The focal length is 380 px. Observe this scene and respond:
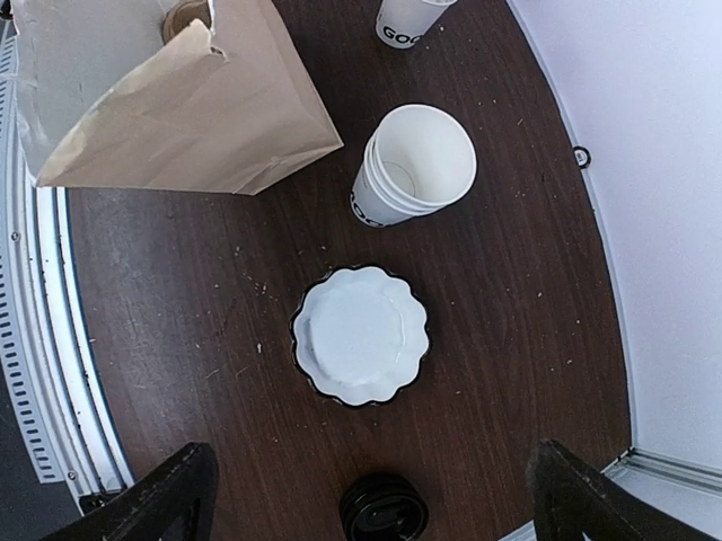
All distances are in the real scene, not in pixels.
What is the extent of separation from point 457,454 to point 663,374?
378mm

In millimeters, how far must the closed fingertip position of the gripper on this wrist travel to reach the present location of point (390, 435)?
337

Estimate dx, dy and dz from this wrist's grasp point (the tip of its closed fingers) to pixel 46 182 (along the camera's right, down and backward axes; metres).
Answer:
(-0.153, -0.095, -0.042)

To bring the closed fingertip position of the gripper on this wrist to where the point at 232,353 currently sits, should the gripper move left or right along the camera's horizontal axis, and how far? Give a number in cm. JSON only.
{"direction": "left", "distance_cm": 13.7}

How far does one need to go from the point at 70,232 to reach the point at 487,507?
608 millimetres

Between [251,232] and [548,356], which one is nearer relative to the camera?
[251,232]

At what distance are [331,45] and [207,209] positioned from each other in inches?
10.37

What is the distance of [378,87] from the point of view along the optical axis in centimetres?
44.6

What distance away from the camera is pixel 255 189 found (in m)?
0.376

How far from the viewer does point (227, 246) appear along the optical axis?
0.377 metres

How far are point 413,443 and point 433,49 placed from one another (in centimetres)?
52.0

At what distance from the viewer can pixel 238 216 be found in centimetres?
38.4

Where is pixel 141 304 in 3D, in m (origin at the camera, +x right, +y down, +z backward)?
(-0.231, 0.038, -0.346)

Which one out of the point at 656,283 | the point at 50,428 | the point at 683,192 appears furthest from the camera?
the point at 656,283

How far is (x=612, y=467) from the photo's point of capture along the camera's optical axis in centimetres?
50.8

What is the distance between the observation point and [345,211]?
1.366 ft

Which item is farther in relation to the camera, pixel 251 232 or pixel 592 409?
pixel 592 409

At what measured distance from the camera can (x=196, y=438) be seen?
0.344 metres

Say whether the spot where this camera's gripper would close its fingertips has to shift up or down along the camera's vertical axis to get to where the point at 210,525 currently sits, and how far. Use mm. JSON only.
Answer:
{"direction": "down", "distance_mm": 21}

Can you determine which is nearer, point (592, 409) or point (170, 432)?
point (170, 432)

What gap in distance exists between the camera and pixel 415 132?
297 millimetres

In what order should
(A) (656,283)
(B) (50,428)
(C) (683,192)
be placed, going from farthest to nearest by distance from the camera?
(A) (656,283), (C) (683,192), (B) (50,428)

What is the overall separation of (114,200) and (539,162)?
1.814 feet

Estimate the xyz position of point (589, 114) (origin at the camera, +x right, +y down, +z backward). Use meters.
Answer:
(0.361, -0.248, -0.514)

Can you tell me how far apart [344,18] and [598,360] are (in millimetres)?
618

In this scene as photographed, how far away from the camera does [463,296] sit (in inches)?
17.45

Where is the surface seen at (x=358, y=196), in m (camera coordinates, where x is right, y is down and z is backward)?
(-0.008, -0.070, -0.373)
